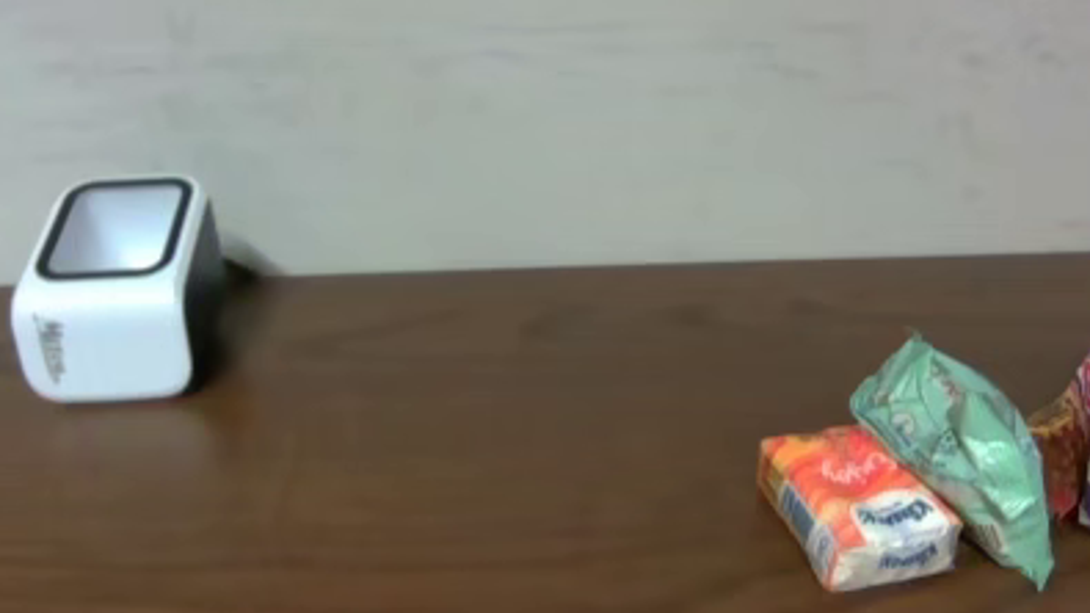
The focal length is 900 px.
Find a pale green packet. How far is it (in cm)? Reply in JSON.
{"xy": [928, 404], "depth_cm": 37.6}
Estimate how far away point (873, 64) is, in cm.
54.5
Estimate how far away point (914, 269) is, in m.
0.604
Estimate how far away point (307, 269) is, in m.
0.604
